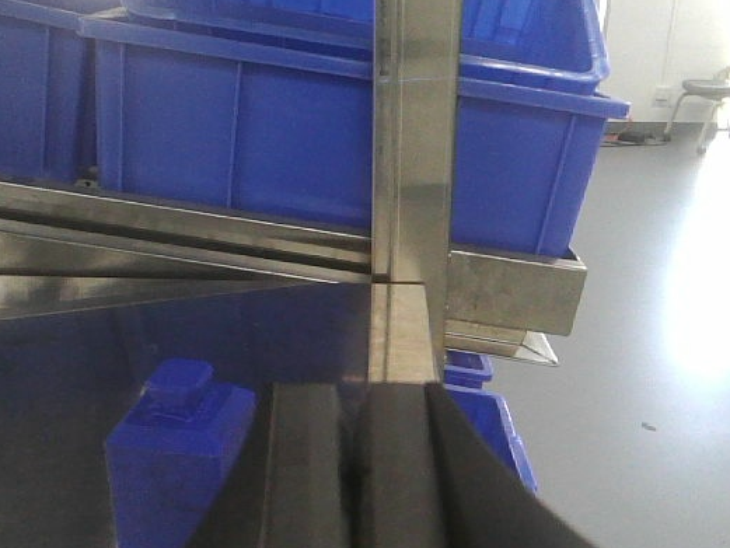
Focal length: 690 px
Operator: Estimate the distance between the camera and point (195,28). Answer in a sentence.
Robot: The picture puts point (195,28) at a depth of 579 mm.
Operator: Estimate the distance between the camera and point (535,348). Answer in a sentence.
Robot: The picture puts point (535,348) at a depth of 674 mm.
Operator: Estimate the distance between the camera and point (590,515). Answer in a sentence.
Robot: The picture puts point (590,515) at a depth of 1504 mm.
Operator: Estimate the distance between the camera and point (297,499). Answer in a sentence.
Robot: The picture puts point (297,499) at a depth of 87 mm.
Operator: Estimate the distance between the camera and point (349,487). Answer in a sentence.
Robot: The picture puts point (349,487) at a depth of 91 mm.
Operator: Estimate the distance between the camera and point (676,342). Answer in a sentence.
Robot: The picture puts point (676,342) at a depth of 2230 mm.
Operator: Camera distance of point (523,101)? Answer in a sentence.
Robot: The distance from the camera to point (523,101) is 565 mm.
